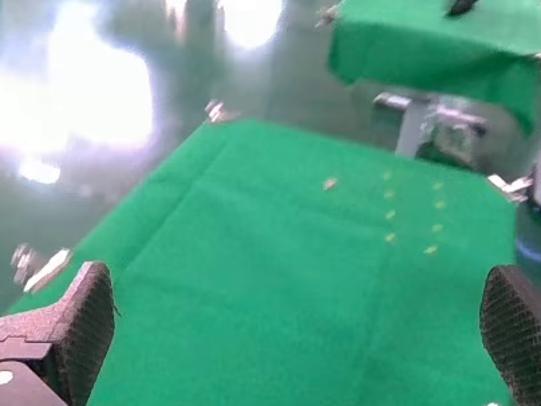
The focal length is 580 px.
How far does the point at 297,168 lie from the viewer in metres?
0.98

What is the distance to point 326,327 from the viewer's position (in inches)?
27.50

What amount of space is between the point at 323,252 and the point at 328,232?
0.05 m

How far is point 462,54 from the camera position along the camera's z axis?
4.813ft

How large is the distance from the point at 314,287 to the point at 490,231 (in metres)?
0.34

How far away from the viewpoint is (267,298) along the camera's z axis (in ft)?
2.38

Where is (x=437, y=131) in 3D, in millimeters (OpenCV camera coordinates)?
(663, -278, 2350)

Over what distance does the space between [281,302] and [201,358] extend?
0.452ft

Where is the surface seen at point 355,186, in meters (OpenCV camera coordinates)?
(0.139, -0.025, 0.964)

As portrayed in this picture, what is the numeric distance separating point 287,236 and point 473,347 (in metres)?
0.29

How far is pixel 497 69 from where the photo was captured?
57.46 inches

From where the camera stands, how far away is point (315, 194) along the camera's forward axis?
36.45 inches

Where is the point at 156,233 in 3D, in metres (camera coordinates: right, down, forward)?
(-0.154, 0.043, 0.785)

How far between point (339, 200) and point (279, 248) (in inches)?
6.66

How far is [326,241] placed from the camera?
0.83 meters

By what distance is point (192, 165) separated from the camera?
3.070 feet

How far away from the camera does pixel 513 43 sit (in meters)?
1.45

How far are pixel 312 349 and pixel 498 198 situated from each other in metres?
0.50
